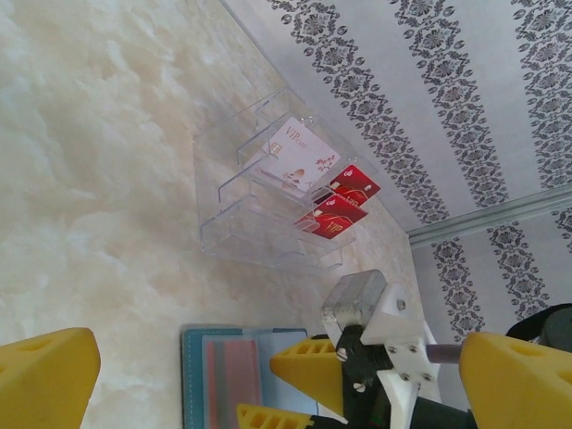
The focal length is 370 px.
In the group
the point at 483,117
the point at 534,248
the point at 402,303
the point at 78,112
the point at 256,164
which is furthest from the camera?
the point at 534,248

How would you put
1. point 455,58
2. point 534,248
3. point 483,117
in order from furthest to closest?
point 534,248
point 483,117
point 455,58

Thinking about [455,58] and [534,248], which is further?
[534,248]

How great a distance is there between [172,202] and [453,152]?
2.089 feet

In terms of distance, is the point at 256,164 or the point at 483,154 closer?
the point at 256,164

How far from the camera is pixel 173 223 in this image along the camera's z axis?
0.263m

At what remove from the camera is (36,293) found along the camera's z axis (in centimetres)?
17.2

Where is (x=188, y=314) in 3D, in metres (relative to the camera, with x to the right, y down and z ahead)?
(-0.067, 0.069, 0.249)

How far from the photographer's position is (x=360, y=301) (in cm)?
17.5

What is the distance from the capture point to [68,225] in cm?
19.6

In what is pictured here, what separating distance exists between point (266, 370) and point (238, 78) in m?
0.313

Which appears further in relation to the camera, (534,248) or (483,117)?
(534,248)

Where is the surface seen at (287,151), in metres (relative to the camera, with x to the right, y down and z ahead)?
(0.001, -0.049, 0.286)

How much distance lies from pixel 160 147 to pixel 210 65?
14.5 centimetres

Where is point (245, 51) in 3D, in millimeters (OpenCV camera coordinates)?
(-51, -207, 460)

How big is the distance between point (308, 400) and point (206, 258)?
0.155 m

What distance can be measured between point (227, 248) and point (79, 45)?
0.595ft

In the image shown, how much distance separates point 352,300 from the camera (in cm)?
17.8

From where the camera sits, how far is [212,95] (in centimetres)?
36.1

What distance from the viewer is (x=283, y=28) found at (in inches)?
20.18

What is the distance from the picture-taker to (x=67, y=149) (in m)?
0.210

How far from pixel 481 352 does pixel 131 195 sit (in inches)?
8.62

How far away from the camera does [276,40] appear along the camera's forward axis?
0.526m
